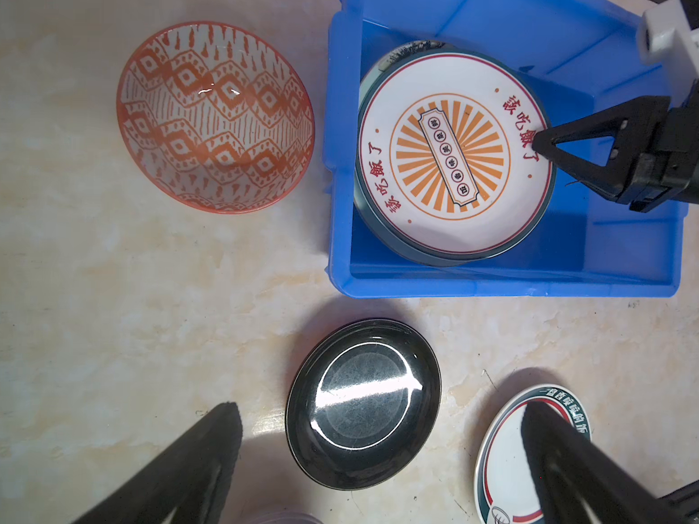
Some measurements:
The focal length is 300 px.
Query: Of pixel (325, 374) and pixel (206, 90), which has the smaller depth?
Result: pixel (206, 90)
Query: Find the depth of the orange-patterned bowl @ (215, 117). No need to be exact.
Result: about 245 mm
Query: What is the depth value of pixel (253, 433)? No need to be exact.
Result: about 281 mm
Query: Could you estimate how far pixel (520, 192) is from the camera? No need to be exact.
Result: about 266 mm
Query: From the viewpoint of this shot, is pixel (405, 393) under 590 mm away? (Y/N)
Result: Y
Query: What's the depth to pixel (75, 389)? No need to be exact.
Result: about 246 mm
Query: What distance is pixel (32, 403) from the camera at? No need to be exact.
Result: about 240 mm
